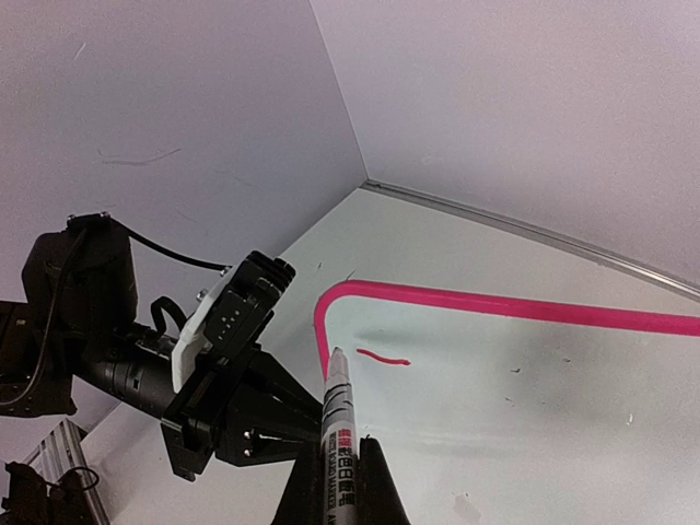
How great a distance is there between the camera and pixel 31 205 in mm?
376

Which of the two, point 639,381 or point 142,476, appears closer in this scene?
point 639,381

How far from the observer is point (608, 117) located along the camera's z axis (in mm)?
350

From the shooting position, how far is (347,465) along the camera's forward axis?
7.8cm

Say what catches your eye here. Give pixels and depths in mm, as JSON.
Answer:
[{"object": "white-barrelled red marker", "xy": [337, 420], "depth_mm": 104}]

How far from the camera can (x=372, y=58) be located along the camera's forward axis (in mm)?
555

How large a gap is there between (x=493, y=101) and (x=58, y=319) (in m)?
0.538

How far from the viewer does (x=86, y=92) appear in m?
0.379

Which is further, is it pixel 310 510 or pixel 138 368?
pixel 138 368

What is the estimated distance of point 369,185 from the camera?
30.26 inches

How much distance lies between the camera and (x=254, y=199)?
62.0 cm

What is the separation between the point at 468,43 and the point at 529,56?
86 millimetres

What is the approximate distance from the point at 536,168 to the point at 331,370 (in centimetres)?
47.4

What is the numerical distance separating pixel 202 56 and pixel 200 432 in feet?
1.663

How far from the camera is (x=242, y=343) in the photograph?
17.7 cm

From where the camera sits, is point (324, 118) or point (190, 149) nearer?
point (190, 149)

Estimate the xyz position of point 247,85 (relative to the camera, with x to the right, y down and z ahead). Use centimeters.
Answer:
(-14.9, -27.9, 53.7)

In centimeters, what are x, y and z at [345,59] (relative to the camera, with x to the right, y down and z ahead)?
(0.5, -35.6, 59.6)
